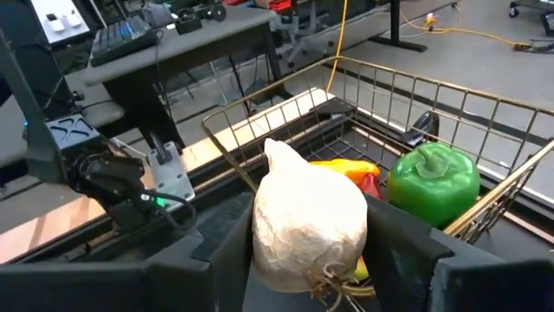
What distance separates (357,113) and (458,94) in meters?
1.911

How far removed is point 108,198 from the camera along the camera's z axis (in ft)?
1.109

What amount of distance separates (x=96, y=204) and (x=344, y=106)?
453 millimetres

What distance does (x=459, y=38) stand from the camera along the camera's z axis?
8.889ft

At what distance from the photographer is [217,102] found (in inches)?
107.13

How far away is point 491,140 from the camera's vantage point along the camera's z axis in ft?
5.082

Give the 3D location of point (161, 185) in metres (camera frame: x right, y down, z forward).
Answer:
(-0.186, 0.045, 0.432)

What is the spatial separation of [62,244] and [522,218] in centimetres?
55.1

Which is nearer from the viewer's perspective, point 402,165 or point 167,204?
point 402,165

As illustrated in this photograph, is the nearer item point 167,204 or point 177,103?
point 167,204

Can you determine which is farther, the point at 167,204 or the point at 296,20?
the point at 296,20

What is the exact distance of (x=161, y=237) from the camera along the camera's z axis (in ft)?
1.236

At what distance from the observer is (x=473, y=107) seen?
182.3cm

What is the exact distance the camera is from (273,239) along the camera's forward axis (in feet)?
0.282

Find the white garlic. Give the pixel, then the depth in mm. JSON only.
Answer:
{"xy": [307, 220], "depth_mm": 84}

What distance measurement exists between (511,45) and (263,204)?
3.133 meters

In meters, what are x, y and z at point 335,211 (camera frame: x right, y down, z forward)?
(0.017, 0.017, 0.088)

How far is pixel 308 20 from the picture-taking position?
2933 millimetres
